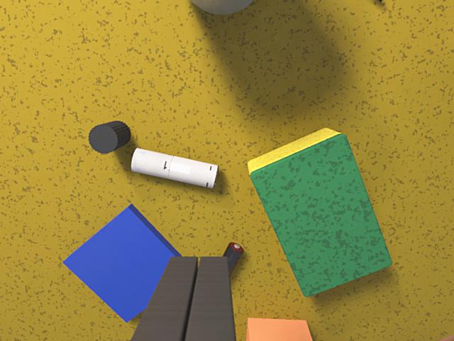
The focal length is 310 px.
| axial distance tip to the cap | 11.7 centimetres |
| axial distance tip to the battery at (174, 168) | 13.0 centimetres |
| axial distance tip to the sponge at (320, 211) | 10.9 centimetres |
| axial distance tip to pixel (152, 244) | 14.2 centimetres |
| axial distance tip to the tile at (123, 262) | 14.3 centimetres |
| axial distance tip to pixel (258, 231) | 15.0 centimetres |
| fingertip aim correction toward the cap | 7.2 centimetres to the left and 4.0 centimetres up |
